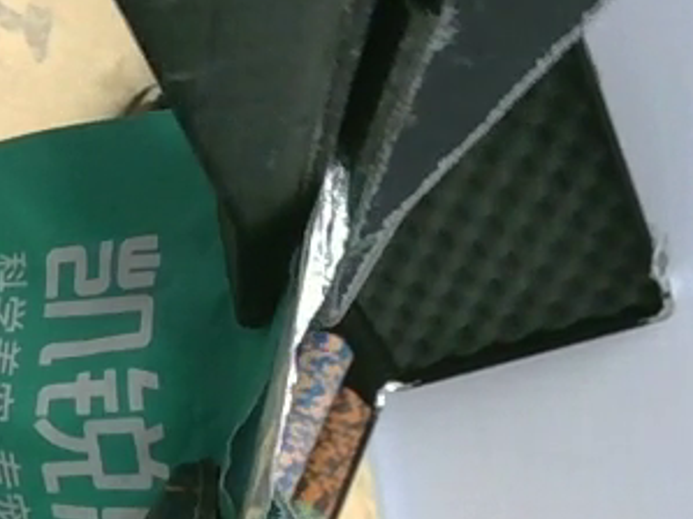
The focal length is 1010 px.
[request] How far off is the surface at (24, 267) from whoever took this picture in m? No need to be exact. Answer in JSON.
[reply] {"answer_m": 0.15}
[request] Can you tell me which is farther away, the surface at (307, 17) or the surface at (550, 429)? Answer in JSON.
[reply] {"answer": "surface at (550, 429)"}
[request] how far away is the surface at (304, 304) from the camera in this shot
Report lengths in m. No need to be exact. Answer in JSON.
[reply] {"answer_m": 0.13}
